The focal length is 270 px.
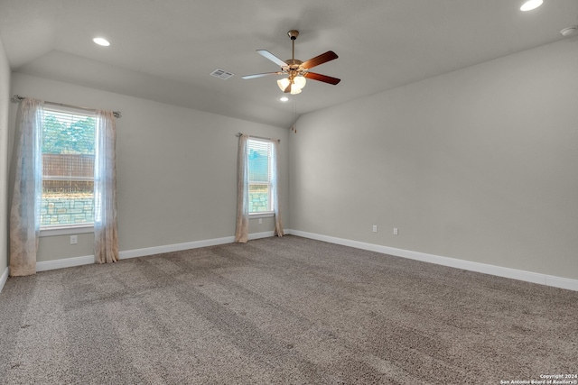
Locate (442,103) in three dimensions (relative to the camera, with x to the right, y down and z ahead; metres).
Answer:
(2.33, -1.36, 4.12)

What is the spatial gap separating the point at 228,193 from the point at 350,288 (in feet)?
11.2

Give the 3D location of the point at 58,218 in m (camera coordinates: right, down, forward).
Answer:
(-3.34, 0.38, 3.93)

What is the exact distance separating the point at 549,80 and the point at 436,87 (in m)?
1.29

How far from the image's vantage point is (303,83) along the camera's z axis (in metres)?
3.19

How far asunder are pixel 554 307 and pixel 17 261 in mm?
6152

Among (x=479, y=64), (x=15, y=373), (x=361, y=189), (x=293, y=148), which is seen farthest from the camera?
(x=293, y=148)

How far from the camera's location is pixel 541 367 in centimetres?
174

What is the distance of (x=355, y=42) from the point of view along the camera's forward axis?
326cm

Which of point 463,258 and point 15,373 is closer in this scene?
point 15,373

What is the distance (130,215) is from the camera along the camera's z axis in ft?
14.7

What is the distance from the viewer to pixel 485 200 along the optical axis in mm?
3729

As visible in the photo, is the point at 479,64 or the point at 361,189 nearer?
the point at 479,64

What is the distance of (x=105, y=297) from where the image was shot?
286cm

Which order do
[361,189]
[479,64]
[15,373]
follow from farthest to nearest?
[361,189] > [479,64] > [15,373]

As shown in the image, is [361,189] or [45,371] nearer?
[45,371]

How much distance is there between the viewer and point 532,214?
337 cm

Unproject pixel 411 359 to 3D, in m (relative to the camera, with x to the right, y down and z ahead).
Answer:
(0.82, 1.12, 1.81)

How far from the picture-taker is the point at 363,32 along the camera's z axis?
3.03 meters

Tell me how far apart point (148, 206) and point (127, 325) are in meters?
2.78

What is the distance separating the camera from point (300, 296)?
2.91m

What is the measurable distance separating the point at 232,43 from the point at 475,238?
4.15 meters

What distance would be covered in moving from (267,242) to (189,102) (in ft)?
10.3
